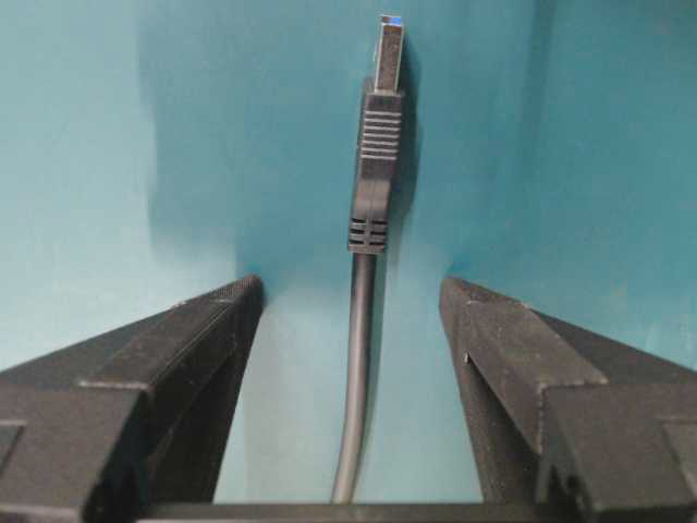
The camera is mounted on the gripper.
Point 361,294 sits 0.158 m from the camera.
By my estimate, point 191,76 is 0.142 m from the camera.
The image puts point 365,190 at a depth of 0.143 m.
